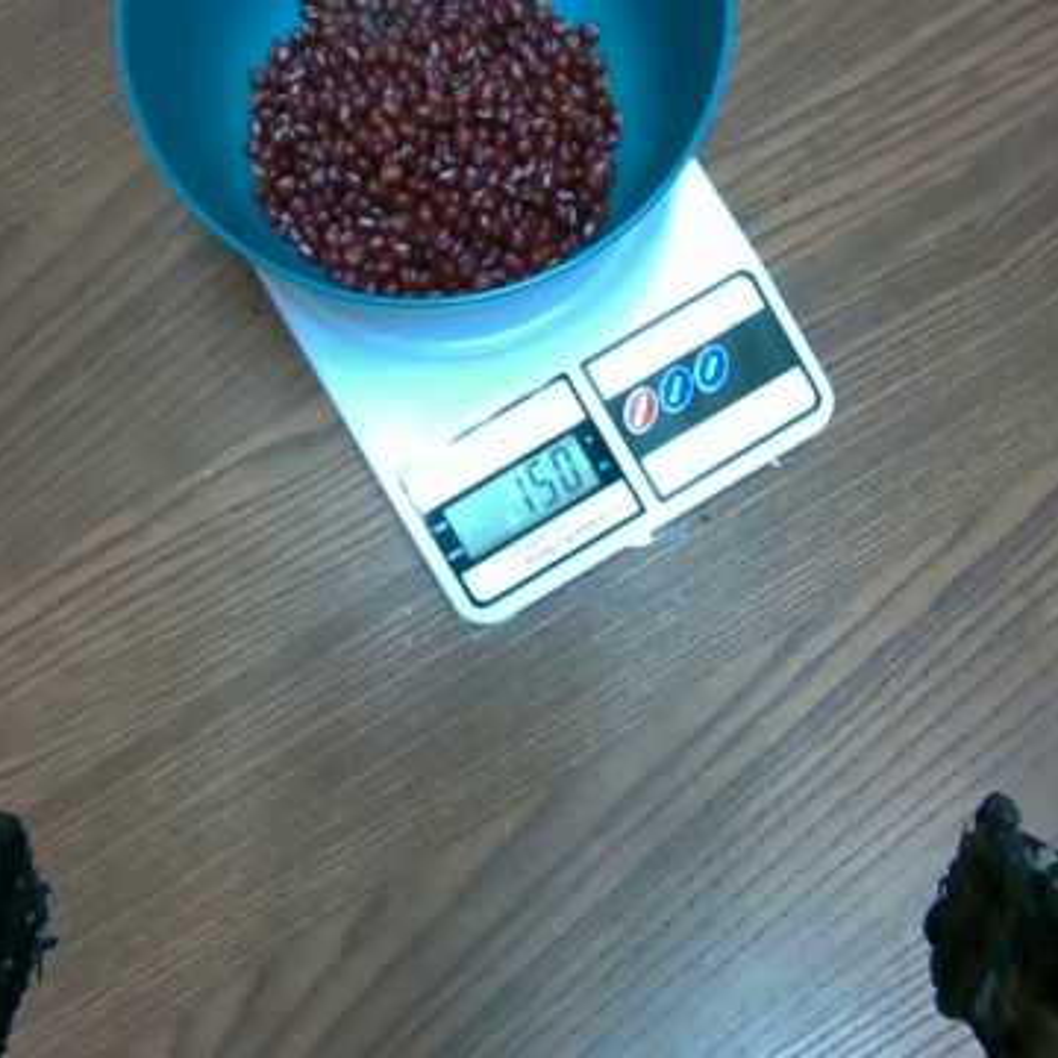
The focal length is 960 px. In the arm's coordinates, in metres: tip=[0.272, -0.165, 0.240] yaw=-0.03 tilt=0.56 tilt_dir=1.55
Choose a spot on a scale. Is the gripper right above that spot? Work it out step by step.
Scale: at (559, 409)
Going straight down, the gripper lands at: (509, 698)
Offset right in the image: about 0.017 m
Offset up in the image: about 0.101 m
Image right, in the arm's axes = (cos(yaw), sin(yaw)) = (cos(-0.03), sin(-0.03)) = (1.000, -0.030)
Image up, in the arm's axes = (-sin(yaw), cos(yaw)) = (0.030, 1.000)
Move = offset right * image right + offset up * image up = 0.017 * (1.000, -0.030) + 0.101 * (0.030, 1.000) = (0.020, 0.100) m
Target = tip + move = (0.272, -0.165) + (0.020, 0.100) = (0.292, -0.065) m
Distance to move = sqrt(0.020^2 + 0.100^2) = 0.102 m
Lined up (within 0.02 m)? 0.102 >= 0.02, so no
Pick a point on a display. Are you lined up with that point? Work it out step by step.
Display: at (553, 480)
Going straight down, the gripper lands at: (509, 698)
Offset right in the image: about 0.016 m
Offset up in the image: about 0.077 m
Image right, in the arm's axes = (cos(yaw), sin(yaw)) = (cos(-0.03), sin(-0.03)) = (1.000, -0.030)
Image up, in the arm's axes = (-sin(yaw), cos(yaw)) = (0.030, 1.000)
Move = offset right * image right + offset up * image up = 0.016 * (1.000, -0.030) + 0.077 * (0.030, 1.000) = (0.018, 0.077) m
Target = tip + move = (0.272, -0.165) + (0.018, 0.077) = (0.290, -0.088) m
Distance to move = sqrt(0.018^2 + 0.077^2) = 0.079 m
Lined up (within 0.02 m)? 0.079 >= 0.02, so no
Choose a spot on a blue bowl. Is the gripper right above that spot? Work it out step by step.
Blue bowl: at (195, 42)
Going straight down, the gripper lands at: (509, 698)
Offset right in the image: about -0.096 m
Offset up in the image: about 0.201 m
Image right, in the arm's axes = (cos(yaw), sin(yaw)) = (cos(-0.03), sin(-0.03)) = (1.000, -0.030)
Image up, in the arm's axes = (-sin(yaw), cos(yaw)) = (0.030, 1.000)
Move = offset right * image right + offset up * image up = -0.096 * (1.000, -0.030) + 0.201 * (0.030, 1.000) = (-0.090, 0.204) m
Target = tip + move = (0.272, -0.165) + (-0.090, 0.204) = (0.182, 0.039) m
Distance to move = sqrt((-0.090)^2 + 0.204^2) = 0.223 m
Lined up (within 0.02 m)? 0.223 >= 0.02, so no
